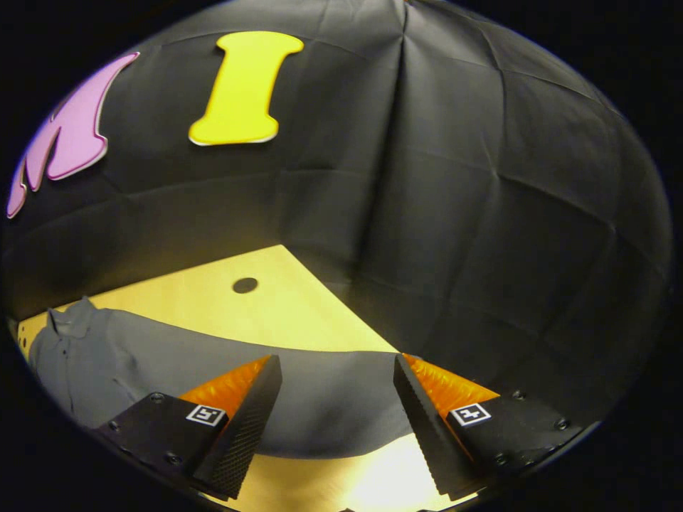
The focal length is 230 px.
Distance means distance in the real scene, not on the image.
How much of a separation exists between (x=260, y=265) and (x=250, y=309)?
159 mm

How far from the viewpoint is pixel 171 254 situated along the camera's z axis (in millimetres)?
401

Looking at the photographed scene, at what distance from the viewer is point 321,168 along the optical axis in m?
0.519

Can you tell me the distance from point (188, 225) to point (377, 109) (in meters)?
0.564

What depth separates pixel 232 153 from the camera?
1.196 ft

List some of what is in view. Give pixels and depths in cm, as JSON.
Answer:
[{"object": "table", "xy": [218, 313], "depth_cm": 32.2}]

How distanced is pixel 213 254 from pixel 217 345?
28.8cm

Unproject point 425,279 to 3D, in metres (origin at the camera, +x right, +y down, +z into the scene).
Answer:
(0.219, 0.067, 0.566)

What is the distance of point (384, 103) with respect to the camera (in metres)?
0.489

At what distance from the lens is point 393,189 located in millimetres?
554

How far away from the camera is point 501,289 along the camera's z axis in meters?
0.466

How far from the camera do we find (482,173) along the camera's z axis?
440 millimetres

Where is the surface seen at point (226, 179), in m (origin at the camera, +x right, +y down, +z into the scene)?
(-0.226, -0.174, 0.391)

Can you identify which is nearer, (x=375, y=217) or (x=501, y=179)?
(x=501, y=179)

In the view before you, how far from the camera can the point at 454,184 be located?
18.78 inches

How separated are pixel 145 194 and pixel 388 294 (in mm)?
647

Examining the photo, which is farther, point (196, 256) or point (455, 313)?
point (455, 313)
